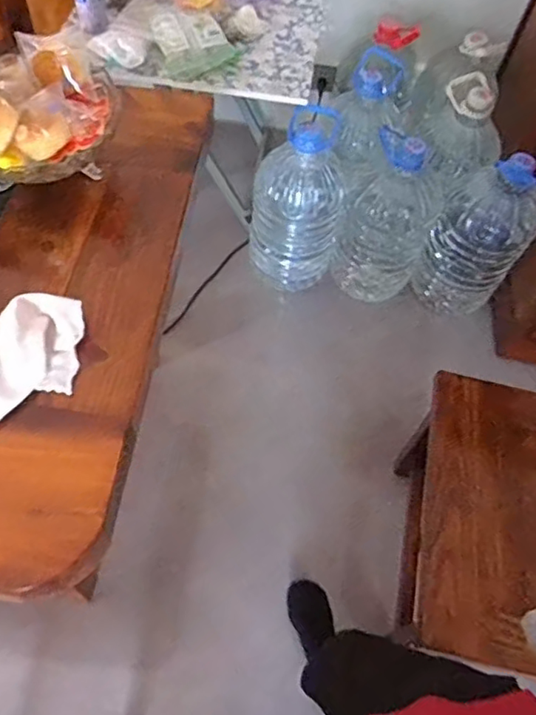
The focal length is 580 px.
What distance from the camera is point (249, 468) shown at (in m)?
1.614

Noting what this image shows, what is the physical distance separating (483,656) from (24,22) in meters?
1.704

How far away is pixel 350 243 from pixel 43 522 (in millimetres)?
1059

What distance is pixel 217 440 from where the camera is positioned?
158.9cm

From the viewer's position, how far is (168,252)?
2.519ft

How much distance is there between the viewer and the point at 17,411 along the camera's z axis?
0.631m

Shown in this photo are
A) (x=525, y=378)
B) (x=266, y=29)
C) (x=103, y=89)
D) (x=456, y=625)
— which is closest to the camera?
(x=103, y=89)

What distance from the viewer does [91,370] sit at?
0.660m

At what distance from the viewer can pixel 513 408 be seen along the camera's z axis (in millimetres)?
1053

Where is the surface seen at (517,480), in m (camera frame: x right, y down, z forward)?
(0.424, 0.208, 1.021)

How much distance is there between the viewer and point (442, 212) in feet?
4.443

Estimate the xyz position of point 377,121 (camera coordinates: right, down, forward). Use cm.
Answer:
(26.4, -57.4, 139.5)

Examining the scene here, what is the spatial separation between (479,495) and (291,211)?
745 mm

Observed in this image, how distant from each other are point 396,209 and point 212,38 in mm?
550

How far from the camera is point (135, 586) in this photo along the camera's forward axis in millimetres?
1248

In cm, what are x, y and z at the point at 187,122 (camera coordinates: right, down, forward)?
(-12.6, -36.7, 88.5)

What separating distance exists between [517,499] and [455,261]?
656 millimetres

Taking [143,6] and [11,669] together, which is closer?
[11,669]

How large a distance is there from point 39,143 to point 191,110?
0.267m

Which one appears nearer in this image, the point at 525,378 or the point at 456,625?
the point at 456,625

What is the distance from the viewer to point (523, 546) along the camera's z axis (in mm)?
979

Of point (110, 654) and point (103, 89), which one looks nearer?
point (103, 89)

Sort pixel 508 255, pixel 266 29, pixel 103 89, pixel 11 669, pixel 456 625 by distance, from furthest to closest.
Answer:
pixel 508 255, pixel 266 29, pixel 11 669, pixel 456 625, pixel 103 89
